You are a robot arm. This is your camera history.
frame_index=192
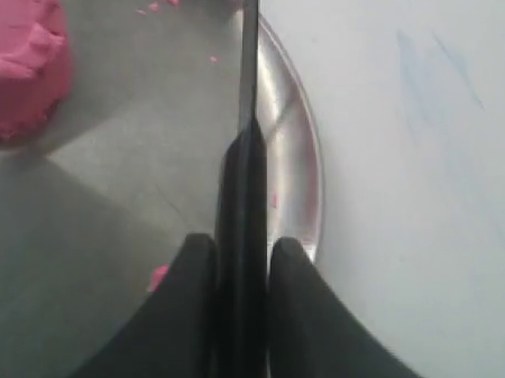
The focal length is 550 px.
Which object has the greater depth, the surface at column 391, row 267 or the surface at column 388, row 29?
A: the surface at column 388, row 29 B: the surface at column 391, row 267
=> A
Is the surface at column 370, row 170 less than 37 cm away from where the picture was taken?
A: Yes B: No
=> A
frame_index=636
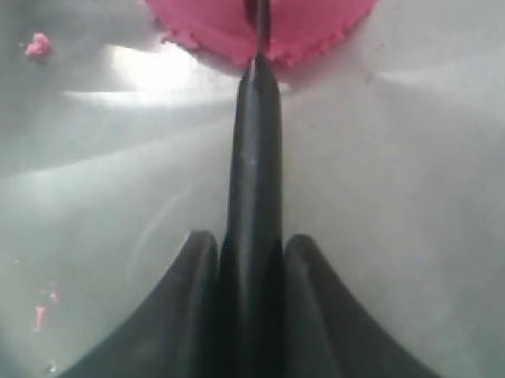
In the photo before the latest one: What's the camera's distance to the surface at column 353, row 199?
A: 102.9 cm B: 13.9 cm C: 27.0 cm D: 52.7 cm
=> C
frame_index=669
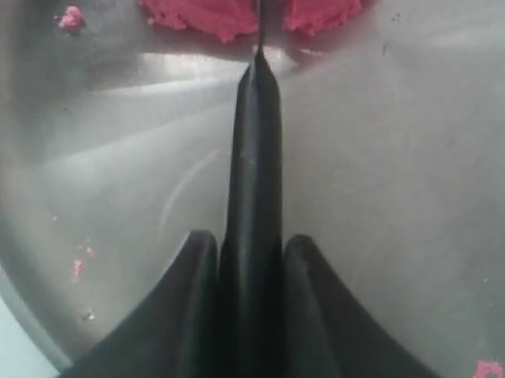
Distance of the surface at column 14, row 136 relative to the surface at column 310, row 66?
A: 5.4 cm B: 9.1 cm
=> B
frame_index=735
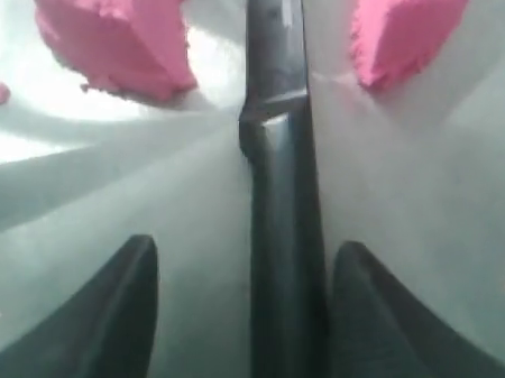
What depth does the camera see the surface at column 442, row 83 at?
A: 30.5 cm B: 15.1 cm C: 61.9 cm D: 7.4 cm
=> B
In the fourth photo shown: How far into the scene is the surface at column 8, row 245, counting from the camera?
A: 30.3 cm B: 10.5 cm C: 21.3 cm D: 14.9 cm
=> D
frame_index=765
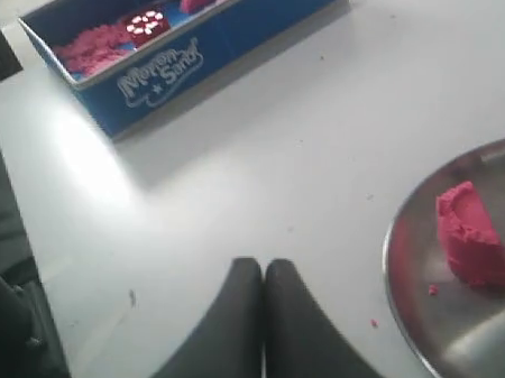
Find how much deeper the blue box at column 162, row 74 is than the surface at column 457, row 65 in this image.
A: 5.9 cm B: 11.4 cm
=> B
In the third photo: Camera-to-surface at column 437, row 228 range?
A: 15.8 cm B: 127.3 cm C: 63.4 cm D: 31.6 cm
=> A
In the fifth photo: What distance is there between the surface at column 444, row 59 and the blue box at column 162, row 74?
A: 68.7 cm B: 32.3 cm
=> B
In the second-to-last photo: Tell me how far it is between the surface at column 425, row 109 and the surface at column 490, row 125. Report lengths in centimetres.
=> 1.7 cm.
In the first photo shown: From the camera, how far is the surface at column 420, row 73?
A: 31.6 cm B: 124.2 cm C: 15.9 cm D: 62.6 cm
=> A
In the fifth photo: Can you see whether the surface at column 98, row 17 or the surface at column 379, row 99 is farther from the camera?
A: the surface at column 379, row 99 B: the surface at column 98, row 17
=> B
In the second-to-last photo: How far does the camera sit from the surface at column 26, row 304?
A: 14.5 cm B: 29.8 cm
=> A
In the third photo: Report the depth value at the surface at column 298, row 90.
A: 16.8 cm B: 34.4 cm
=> A
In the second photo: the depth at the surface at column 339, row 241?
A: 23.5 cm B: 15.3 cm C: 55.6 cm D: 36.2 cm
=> B
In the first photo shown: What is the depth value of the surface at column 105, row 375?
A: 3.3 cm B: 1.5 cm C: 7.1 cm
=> C
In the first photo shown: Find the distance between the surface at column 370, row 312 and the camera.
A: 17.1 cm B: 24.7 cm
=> B
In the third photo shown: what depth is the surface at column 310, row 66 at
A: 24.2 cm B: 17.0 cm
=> B
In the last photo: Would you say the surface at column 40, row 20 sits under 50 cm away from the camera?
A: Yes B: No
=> B
